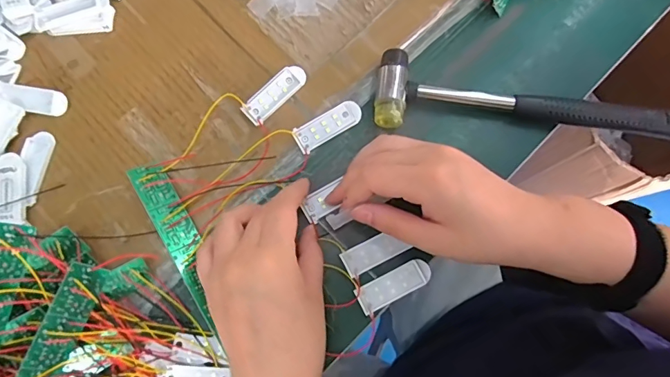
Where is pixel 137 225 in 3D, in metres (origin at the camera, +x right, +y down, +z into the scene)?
(-0.151, 0.029, 0.333)

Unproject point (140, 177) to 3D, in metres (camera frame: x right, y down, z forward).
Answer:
(-0.145, -0.008, 0.325)

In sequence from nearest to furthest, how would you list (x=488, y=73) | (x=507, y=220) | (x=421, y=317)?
(x=507, y=220) < (x=488, y=73) < (x=421, y=317)

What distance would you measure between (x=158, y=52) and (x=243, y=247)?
19.5 cm

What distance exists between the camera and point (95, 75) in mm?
354

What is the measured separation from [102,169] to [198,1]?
160 millimetres

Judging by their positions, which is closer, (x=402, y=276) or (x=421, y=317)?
(x=402, y=276)

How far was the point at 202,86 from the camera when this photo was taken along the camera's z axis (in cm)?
35.7

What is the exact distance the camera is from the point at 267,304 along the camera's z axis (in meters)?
0.26

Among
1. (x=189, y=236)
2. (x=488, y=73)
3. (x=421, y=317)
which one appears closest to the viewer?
(x=189, y=236)

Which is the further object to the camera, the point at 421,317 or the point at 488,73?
the point at 421,317

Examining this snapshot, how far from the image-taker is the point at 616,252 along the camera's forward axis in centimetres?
27.6

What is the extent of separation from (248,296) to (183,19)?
243 mm

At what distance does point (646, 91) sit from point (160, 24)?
2.807 feet

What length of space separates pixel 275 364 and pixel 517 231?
0.539ft

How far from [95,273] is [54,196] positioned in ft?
0.28

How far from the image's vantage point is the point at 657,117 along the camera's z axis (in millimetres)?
350

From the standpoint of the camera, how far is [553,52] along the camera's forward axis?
1.230 ft

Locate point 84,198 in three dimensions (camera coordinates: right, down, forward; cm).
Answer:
(-19.3, 0.8, 33.4)

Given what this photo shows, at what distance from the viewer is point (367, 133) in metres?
0.35

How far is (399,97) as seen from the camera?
34.1cm

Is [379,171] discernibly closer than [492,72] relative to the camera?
Yes

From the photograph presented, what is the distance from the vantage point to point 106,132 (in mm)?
346
